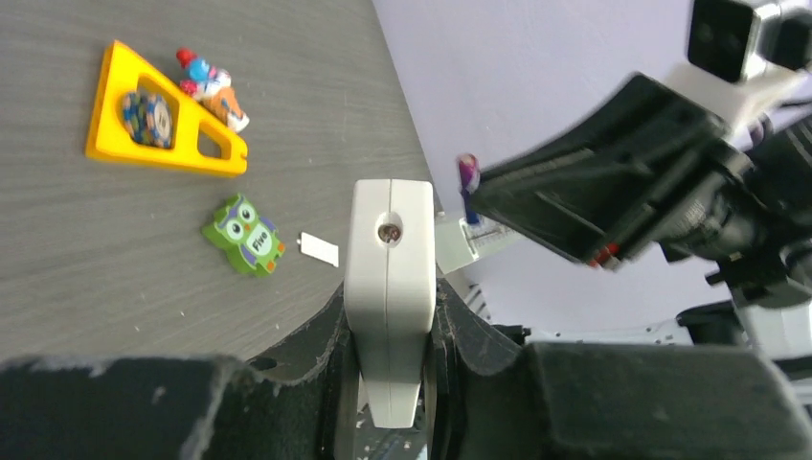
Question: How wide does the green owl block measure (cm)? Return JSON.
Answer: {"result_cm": 5.0}

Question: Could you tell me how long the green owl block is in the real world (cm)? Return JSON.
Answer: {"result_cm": 7.0}

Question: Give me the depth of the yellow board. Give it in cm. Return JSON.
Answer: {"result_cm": 31.2}

